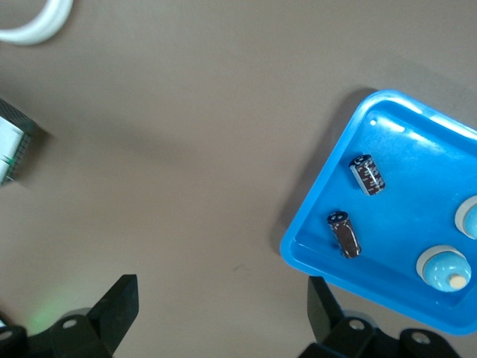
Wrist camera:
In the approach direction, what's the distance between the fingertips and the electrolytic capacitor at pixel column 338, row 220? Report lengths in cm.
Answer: ~22.7 cm
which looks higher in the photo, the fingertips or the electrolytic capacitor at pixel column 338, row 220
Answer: the electrolytic capacitor at pixel column 338, row 220
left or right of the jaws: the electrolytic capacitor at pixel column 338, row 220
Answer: right
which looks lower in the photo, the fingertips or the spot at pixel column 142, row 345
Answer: the spot at pixel column 142, row 345
